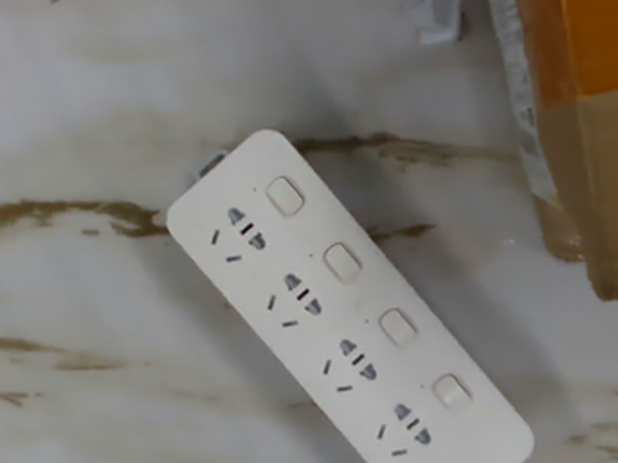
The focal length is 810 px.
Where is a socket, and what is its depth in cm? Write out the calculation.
Pixel: (332, 308)
Edge pixels: (293, 373), (404, 279)
Size in the image = sqrt((404 - 293)^2 + (373 - 279)^2) = 145 px
True size: about 7.2 cm
Depth = focal length * true size / size in the image = 810 * 7.2 / 145 = 40.2 cm
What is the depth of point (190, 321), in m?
0.431
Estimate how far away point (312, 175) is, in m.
0.393
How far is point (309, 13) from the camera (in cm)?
41.4
